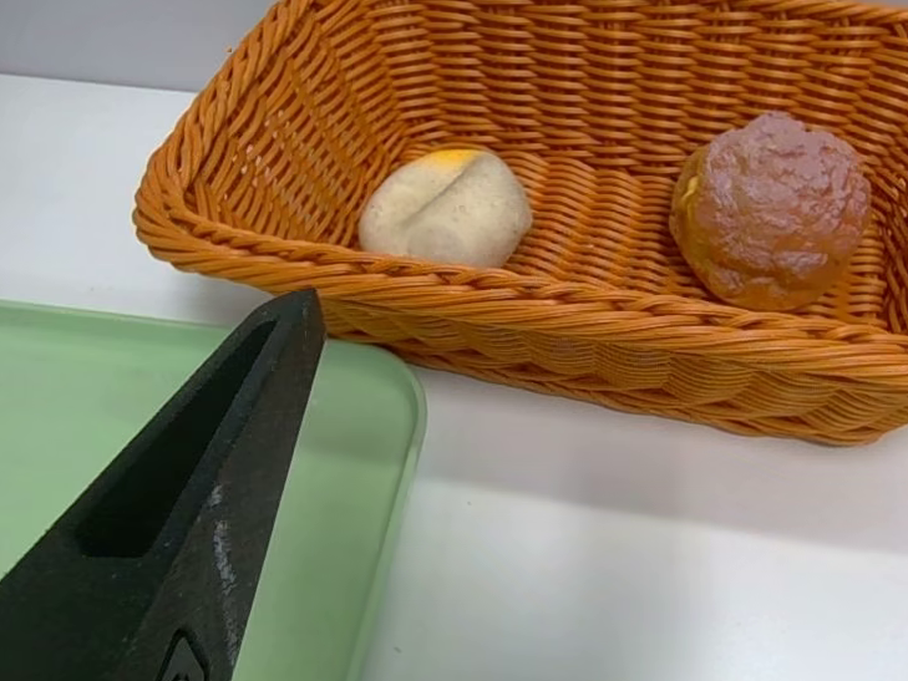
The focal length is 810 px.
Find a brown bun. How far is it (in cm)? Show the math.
Pixel: (769, 193)
Opposite edges: (681, 175), (853, 250)
Apparent size = √((853 - 681)² + (250 - 175)²) = 188 px
True size ≈ 7.1 cm
Depth = focal length × true size / apparent size = 810 × 7.1 / 188 = 30.6 cm
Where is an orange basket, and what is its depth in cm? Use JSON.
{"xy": [581, 69], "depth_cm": 36.1}
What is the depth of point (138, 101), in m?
0.430
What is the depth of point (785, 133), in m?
0.299
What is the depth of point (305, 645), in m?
0.253
